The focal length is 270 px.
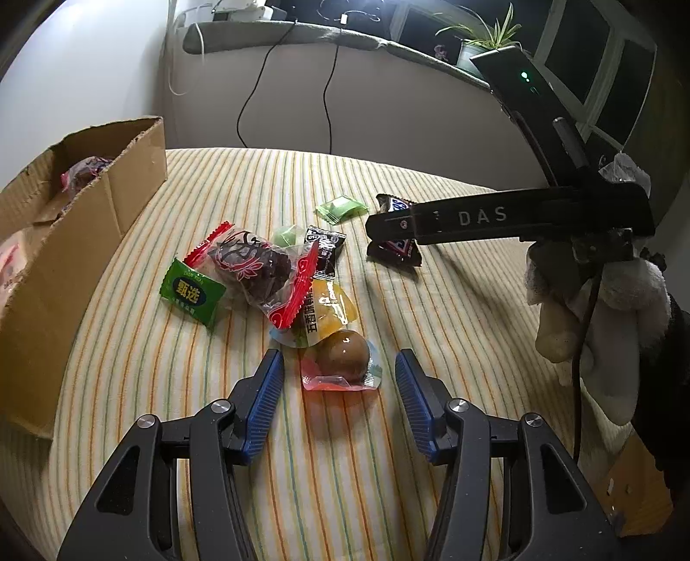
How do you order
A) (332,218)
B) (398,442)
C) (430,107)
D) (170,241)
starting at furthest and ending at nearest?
(430,107), (332,218), (170,241), (398,442)

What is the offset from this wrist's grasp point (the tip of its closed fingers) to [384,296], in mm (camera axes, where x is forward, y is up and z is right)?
(41, 30, 29)

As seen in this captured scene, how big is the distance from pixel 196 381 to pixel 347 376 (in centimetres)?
7.3

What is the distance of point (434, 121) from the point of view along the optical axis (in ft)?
1.730

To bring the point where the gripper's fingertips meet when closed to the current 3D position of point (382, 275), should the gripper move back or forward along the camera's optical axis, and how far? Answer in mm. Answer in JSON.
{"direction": "forward", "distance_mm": 53}

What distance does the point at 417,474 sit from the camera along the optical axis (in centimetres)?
10.2

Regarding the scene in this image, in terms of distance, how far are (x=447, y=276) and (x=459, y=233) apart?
0.353ft

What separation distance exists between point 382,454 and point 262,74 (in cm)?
61.3

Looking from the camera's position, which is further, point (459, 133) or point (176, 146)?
point (459, 133)

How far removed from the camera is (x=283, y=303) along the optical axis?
4.94 inches

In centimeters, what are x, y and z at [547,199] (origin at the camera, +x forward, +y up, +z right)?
(7.5, 3.4, 8.0)

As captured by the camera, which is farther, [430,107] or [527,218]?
[430,107]

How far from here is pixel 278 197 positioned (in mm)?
213

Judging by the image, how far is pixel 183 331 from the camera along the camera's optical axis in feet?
0.401

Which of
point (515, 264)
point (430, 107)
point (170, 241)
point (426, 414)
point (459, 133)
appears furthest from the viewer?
point (459, 133)

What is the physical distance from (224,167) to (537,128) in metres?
0.261

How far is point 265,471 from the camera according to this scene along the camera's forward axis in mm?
91

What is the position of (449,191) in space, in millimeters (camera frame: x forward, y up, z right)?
(305, 124, 141)

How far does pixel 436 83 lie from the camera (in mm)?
445

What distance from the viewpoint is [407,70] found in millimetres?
422

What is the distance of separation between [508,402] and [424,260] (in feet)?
0.412

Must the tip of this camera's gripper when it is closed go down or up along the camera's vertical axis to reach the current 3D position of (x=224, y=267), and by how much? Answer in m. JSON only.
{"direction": "up", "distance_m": 0.046}

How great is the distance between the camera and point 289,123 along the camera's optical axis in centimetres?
49.4

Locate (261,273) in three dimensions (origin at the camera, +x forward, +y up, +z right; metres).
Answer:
(0.125, 0.007, -0.038)

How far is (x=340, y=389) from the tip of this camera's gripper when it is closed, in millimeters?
22

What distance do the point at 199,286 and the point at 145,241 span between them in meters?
0.076
